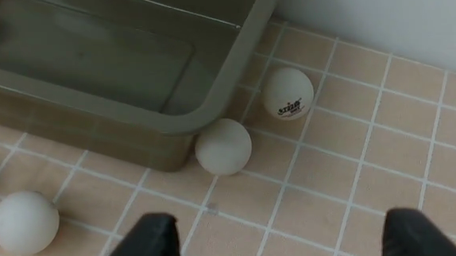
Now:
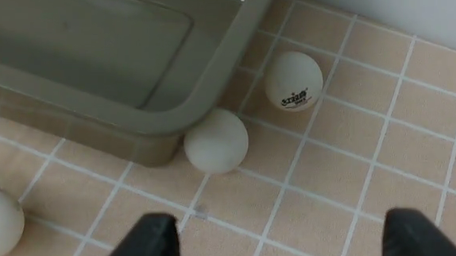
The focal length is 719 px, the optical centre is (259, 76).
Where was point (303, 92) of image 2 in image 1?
[297, 102]
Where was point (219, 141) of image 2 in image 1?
[226, 146]
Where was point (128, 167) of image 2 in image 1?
[146, 172]
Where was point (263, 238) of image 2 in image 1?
[268, 229]
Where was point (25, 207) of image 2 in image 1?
[58, 207]
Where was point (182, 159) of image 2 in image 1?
[193, 164]
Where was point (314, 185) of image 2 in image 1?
[310, 182]
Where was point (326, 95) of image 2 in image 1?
[316, 106]
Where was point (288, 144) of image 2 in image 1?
[285, 148]
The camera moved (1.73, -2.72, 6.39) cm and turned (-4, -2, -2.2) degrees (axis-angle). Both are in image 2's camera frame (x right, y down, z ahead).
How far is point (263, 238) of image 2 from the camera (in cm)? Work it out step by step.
Same point in image 1: (268, 229)
Lens distortion: small
Corrected for the turn = (268, 229) rotated by (4, 2, 2.2) degrees = (288, 178)
Shift in y = 178 - 238 = -60 px
Pixels from centre = 178 - 76 = 102 px
Depth = (focal length * move down - pixels from centre * move ahead) / shift = (719 * (-2.72) - 102 * 6.39) / (-60) = (-1955.68 - 651.78) / (-60) = -2607.46 / (-60) = 43.5 cm
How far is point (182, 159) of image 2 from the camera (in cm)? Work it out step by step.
Same point in image 1: (193, 164)
Lens distortion: small
Corrected for the turn = (193, 164) rotated by (4, 2, 2.2) degrees = (216, 111)
Shift in y = 111 - 159 = -48 px
Pixels from centre = 111 - 76 = 35 px
Depth = (focal length * move down - pixels from centre * move ahead) / shift = (719 * (-2.72) - 35 * 6.39) / (-48) = (-1955.68 - 223.65) / (-48) = -2179.33 / (-48) = 45.4 cm
